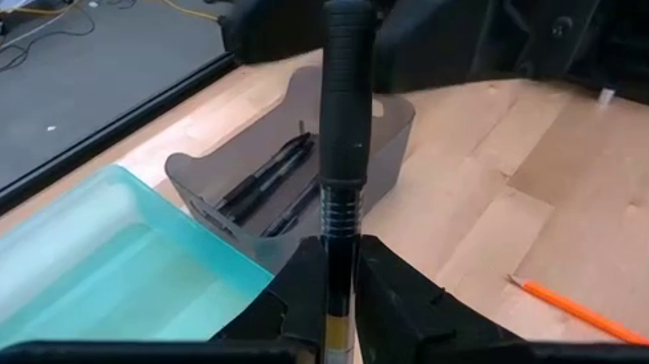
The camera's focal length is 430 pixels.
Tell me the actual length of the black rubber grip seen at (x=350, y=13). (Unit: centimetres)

Approx. 3.7 centimetres

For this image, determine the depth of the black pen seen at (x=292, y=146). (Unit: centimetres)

Approx. 47.2 centimetres

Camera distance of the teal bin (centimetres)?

Approx. 38.5 centimetres

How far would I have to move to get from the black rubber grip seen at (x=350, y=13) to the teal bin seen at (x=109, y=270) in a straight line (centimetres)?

Approx. 36.7 centimetres

